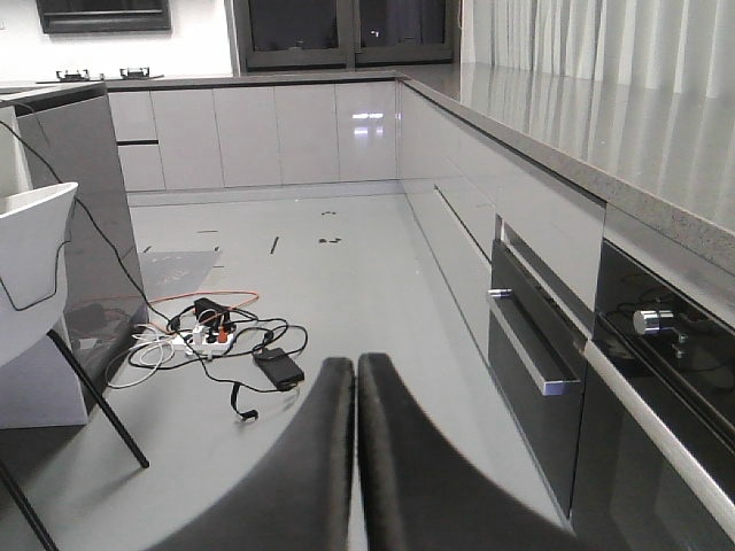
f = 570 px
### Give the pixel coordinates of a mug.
Not in view.

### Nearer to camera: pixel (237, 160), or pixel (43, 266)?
Pixel (43, 266).

